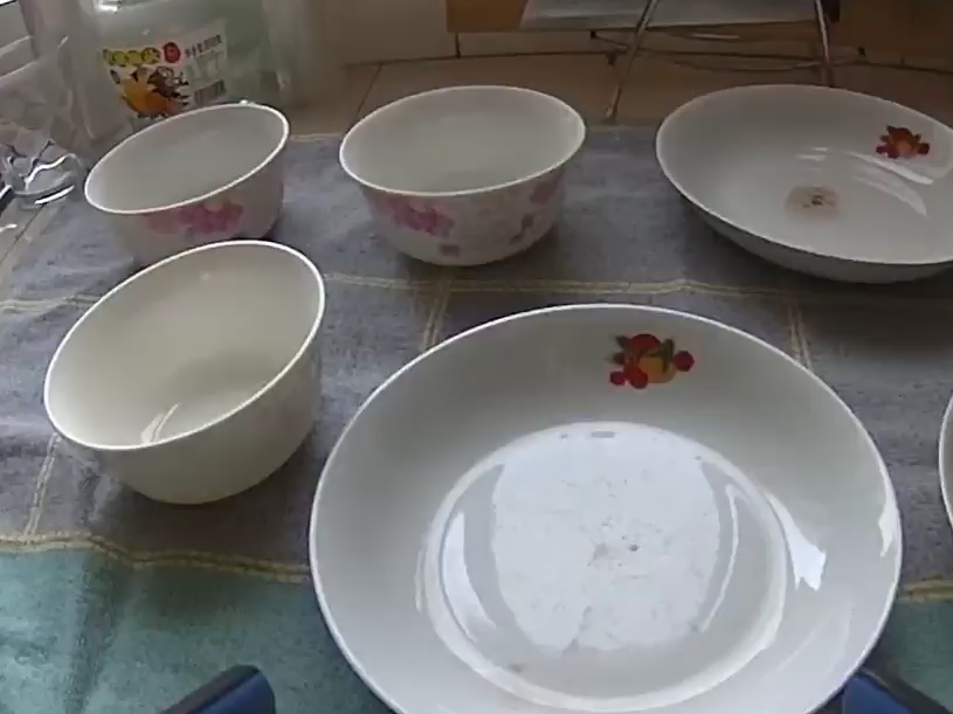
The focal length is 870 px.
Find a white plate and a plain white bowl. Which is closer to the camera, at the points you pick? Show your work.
White plate: at (593, 552), depth ≈ 28.7 cm
Plain white bowl: at (184, 383), depth ≈ 33.5 cm
Depths: 28.7 < 33.5
Answer: white plate
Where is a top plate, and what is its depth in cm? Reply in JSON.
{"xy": [827, 182], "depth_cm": 43.7}
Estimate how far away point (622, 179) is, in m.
0.446
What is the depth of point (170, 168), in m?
0.428
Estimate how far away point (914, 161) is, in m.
0.441
